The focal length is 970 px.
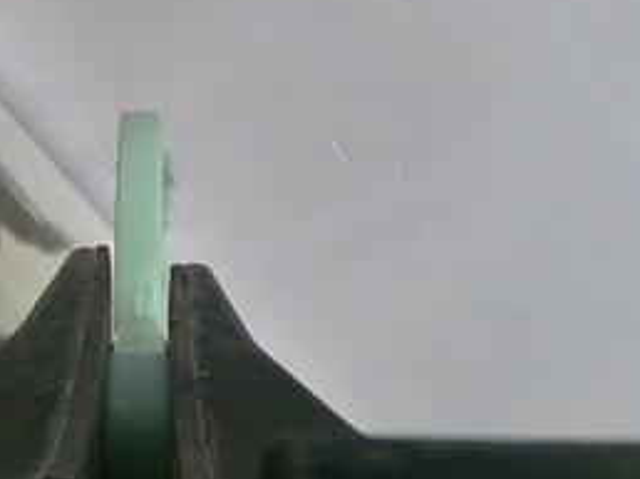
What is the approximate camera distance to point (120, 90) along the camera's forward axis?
361 mm

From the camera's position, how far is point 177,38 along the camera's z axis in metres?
0.335

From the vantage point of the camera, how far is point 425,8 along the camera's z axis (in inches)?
11.62

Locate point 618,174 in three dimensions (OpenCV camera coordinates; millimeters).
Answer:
(89, -20, 312)

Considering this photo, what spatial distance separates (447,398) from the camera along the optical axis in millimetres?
411

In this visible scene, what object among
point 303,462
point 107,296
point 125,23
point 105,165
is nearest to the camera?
point 303,462

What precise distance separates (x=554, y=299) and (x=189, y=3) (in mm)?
162

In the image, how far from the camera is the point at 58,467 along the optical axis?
71 mm

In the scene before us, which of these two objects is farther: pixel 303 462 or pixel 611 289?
pixel 611 289

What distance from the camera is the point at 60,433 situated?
0.080 m

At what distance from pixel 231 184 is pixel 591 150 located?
132 millimetres

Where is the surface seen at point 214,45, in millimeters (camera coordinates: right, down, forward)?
(-37, -67, 332)

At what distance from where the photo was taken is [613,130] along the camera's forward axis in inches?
11.89

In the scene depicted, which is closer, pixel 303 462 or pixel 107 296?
pixel 303 462

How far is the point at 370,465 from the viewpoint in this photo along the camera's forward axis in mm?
36

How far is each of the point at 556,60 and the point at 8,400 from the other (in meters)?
0.237

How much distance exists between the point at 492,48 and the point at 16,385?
0.233 metres

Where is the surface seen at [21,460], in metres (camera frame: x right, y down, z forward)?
(-0.022, 0.016, 0.071)

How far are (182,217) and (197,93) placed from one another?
2.54 inches

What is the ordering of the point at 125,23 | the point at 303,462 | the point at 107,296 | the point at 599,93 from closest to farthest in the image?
the point at 303,462
the point at 107,296
the point at 599,93
the point at 125,23

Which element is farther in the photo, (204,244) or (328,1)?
(204,244)

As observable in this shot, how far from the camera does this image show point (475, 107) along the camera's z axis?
313 millimetres

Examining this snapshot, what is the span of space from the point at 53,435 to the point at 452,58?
244 millimetres
